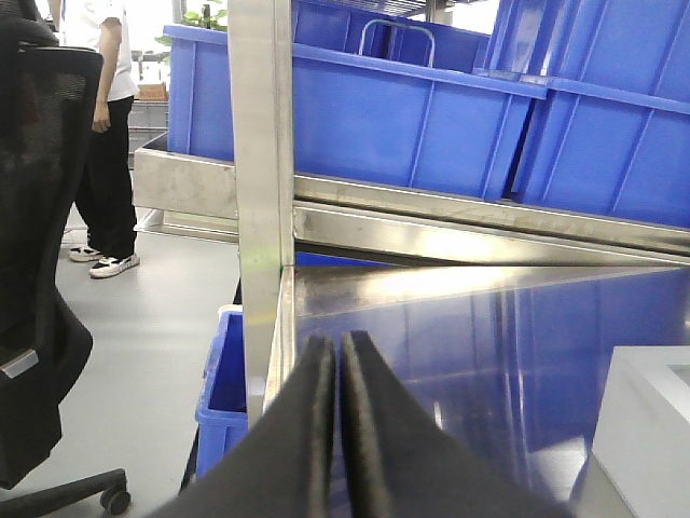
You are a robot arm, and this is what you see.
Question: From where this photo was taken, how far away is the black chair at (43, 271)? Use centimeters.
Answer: It's about 87.3 cm away.

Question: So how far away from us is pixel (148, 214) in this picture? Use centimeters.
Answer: Roughly 68.5 cm.

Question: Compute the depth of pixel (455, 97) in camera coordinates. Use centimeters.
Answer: Estimated at 66.4 cm.

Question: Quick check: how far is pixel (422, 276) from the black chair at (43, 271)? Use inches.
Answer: Around 24.8 in.

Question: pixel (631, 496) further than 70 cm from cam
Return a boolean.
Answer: False

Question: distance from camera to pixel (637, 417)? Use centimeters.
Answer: Looks like 30.0 cm.

